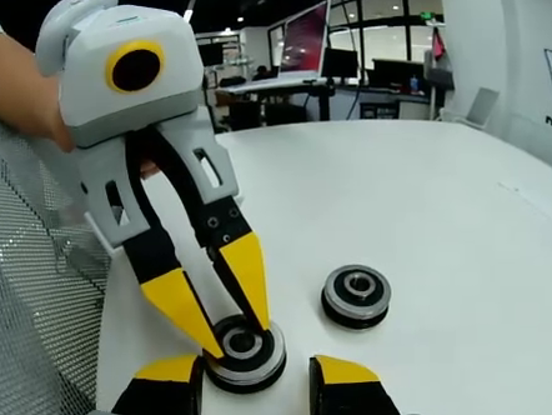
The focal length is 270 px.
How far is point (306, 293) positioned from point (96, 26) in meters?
0.194

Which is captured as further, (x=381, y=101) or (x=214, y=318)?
(x=381, y=101)

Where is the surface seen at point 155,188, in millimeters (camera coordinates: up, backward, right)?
(28, -336, -165)

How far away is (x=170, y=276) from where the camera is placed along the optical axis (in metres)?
0.107

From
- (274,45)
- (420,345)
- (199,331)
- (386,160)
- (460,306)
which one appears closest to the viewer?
(199,331)

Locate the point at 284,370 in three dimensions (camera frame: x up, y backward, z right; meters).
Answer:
(-0.083, -0.117, 0.006)

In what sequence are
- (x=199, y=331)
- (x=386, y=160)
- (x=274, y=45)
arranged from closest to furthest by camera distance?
(x=199, y=331), (x=386, y=160), (x=274, y=45)

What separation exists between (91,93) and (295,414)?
17.6cm

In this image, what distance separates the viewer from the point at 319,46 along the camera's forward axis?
0.609 m

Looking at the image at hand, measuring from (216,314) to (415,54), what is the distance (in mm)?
3840

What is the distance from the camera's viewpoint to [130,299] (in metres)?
0.162

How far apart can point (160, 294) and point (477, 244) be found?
0.276m

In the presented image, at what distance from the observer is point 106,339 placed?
0.425ft

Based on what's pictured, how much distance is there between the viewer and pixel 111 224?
107mm

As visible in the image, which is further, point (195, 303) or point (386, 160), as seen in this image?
point (386, 160)

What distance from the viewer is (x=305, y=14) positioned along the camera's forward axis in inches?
26.31

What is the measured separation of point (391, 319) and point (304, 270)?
2.89 inches

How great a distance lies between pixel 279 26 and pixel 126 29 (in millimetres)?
5708

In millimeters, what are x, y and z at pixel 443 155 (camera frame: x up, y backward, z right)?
(111, -456, 345)

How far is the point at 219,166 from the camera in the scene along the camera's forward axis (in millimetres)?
139

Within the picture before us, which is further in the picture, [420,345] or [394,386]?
[420,345]

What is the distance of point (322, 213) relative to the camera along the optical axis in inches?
10.35

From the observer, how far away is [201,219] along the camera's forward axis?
125mm
